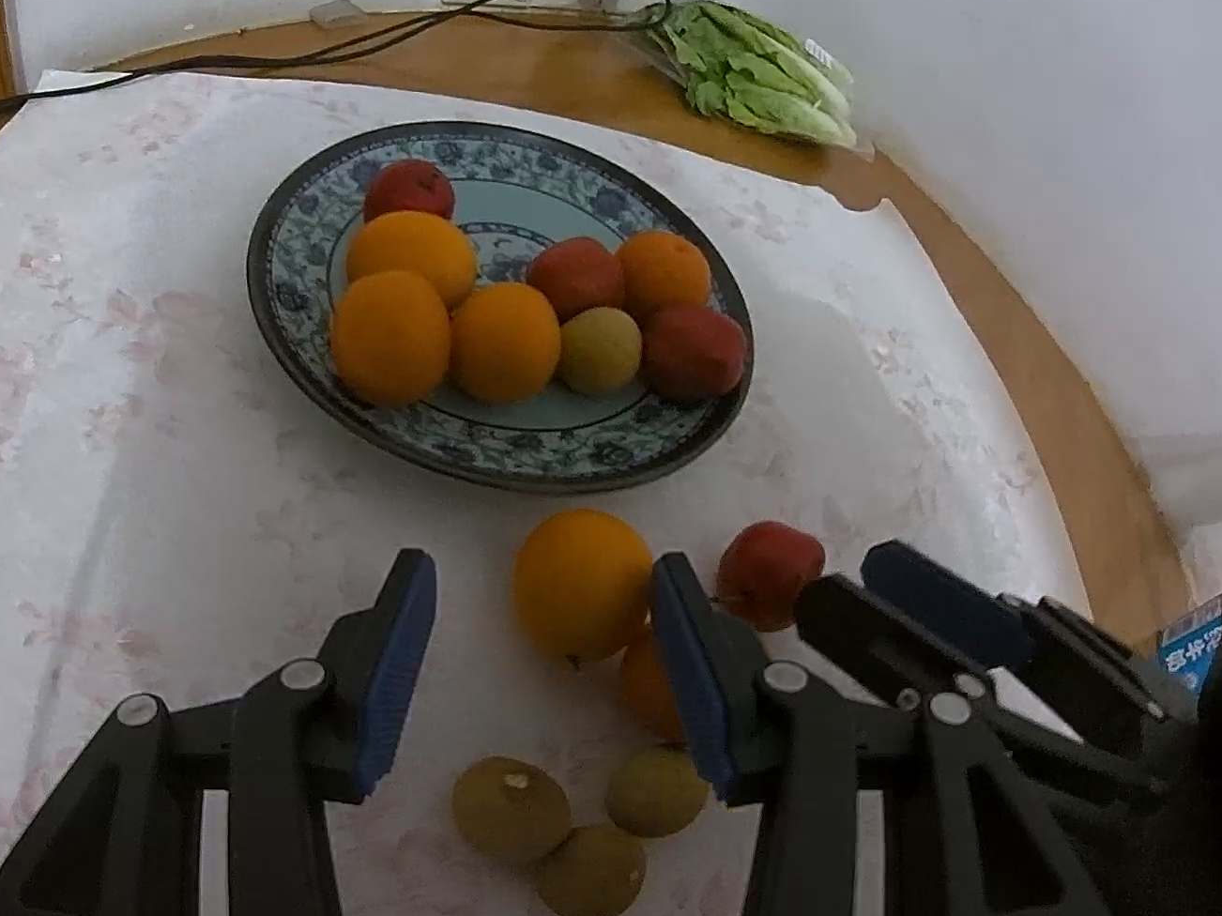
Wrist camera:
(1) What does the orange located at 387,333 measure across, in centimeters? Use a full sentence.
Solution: The physical width of the orange located at 387,333 comes out to 3.0 cm.
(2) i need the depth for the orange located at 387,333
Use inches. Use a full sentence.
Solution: In camera coordinates, the orange located at 387,333 has a depth of 5.3 in.
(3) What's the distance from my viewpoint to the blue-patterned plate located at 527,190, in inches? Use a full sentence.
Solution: The depth of the blue-patterned plate located at 527,190 is 9.2 in.
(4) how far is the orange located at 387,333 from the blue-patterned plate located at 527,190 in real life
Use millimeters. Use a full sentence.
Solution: Measured in 3D, the distance from the blue-patterned plate located at 527,190 to the orange located at 387,333 is 130 mm.
